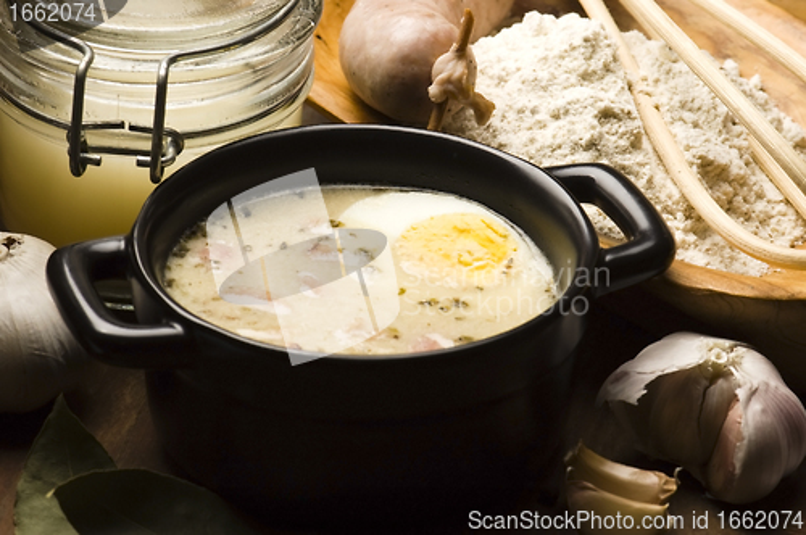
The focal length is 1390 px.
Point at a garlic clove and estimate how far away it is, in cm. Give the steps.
Location: (619, 477)
Endpoints: (566, 460), (673, 493)
Span in the image = √((673 - 566)² + (493 - 460)²) = 112 px
Actual span ≈ 2.8 cm
Distance = focal length × actual span / span in the image = 1390 × 2.8 / 112 = 34.7 cm
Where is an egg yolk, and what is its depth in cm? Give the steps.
Location: (455, 244)
Endpoints: (394, 245), (516, 244)
Span in the image = √((516 - 394)² + (245 - 244)²) = 122 px
Actual span ≈ 3.3 cm
Distance = focal length × actual span / span in the image = 1390 × 3.3 / 122 = 37.6 cm
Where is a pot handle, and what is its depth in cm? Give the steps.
Location: (100, 318)
Endpoints: (57, 250), (162, 368)
Span in the image = √((162 - 57)² + (368 - 250)²) = 158 px
Actual span ≈ 3.6 cm
Distance = focal length × actual span / span in the image = 1390 × 3.6 / 158 = 31.7 cm
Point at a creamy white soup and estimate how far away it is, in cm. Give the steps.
Location: (361, 271)
Endpoints: (165, 268), (552, 274)
Span in the image = √((552 - 165)² + (274 - 268)²) = 387 px
Actual span ≈ 10.2 cm
Distance = focal length × actual span / span in the image = 1390 × 10.2 / 387 = 36.6 cm
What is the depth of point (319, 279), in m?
0.36
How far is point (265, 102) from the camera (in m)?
0.41
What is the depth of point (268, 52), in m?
0.41
